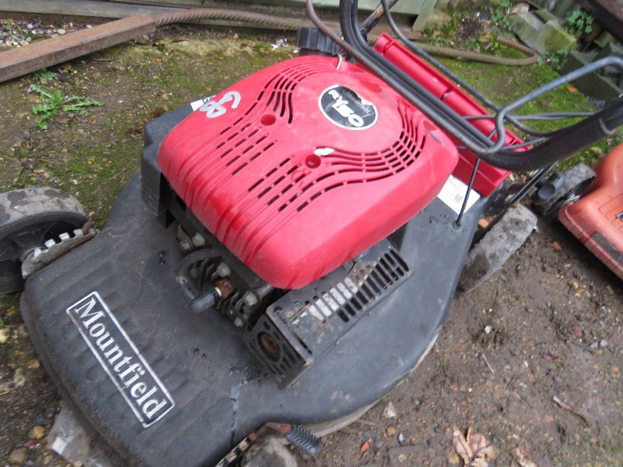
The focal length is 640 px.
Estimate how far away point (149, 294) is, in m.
0.769
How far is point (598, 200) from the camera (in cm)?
117.9
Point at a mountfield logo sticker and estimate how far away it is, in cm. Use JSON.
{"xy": [121, 359], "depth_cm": 72.9}
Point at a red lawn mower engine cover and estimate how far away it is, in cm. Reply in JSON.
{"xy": [304, 165], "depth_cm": 61.5}
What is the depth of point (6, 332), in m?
0.889
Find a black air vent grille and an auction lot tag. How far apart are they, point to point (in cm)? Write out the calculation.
Black air vent grille: pixel (323, 311), depth ≈ 67.9 cm
Auction lot tag: pixel (457, 194), depth ≈ 88.7 cm
Difference in the image plane ≈ 23.4 cm
Depth difference = 88.7 − 67.9 = 20.8 cm
Distance = √(difference in the image plane² + depth difference²) = √(23.4² + 20.8²) = 31.3 cm
